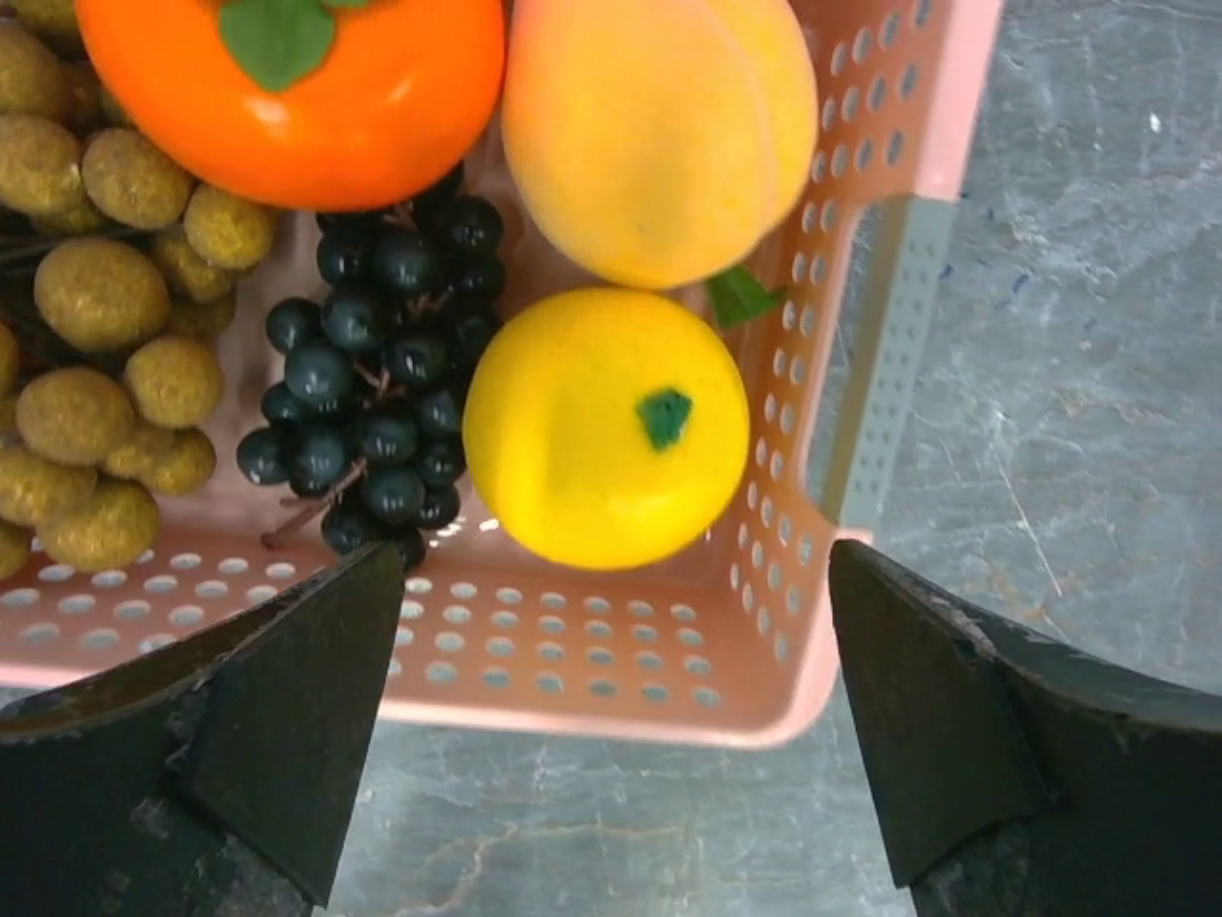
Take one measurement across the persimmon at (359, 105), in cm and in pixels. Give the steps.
Real span: about 7.9 cm
Edges: (121, 105), (495, 105)
Span in the image = 495 - 121 = 374 px
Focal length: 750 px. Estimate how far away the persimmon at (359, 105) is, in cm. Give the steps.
Distance from the camera = focal length * real span / span in the image = 750 * 7.9 / 374 = 15.8 cm
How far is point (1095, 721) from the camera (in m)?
0.07
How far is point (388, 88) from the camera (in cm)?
15.5
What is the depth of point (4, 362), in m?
0.17
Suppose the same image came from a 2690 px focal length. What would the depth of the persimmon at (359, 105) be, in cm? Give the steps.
Distance from the camera = focal length * real span / span in the image = 2690 * 7.9 / 374 = 56.8 cm
